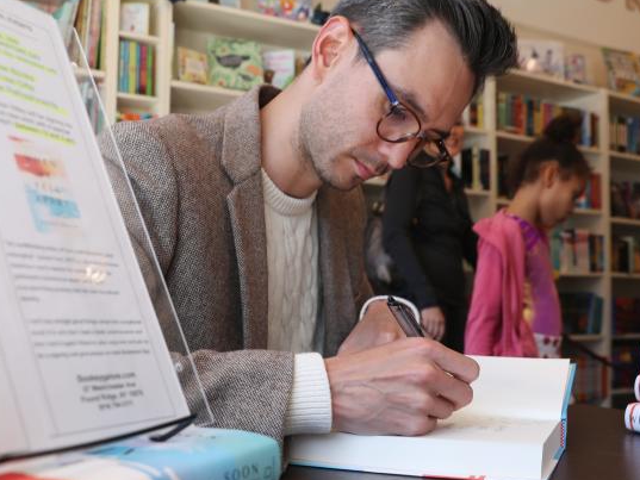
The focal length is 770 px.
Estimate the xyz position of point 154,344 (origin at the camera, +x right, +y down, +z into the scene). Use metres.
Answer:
(-0.11, 0.07, 0.48)

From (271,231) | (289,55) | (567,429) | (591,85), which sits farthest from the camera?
(591,85)

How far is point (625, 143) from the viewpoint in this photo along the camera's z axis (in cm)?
530

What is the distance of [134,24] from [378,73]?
2.39m

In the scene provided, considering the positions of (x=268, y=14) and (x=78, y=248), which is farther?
(x=268, y=14)

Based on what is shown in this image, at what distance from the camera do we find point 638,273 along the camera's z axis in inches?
207

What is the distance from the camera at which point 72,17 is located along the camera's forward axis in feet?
1.98

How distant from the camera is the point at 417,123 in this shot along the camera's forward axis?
1.22 metres

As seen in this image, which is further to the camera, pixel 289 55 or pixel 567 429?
pixel 289 55

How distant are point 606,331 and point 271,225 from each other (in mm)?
3998

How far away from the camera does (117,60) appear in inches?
127

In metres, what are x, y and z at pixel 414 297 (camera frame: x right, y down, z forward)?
(0.36, 0.22, 2.94)

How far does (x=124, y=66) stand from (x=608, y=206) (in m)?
3.23

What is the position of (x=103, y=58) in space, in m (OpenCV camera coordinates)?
(-0.91, -0.76, 3.22)

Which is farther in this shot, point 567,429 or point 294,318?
point 294,318

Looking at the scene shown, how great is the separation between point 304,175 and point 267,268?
0.22m

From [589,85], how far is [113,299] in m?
5.25

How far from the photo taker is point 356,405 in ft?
2.47

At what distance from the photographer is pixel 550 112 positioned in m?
4.87

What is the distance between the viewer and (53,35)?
53 centimetres

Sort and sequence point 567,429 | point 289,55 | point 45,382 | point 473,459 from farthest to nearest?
point 289,55, point 567,429, point 473,459, point 45,382

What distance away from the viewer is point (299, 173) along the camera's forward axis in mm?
1397

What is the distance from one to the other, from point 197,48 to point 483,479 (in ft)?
11.3
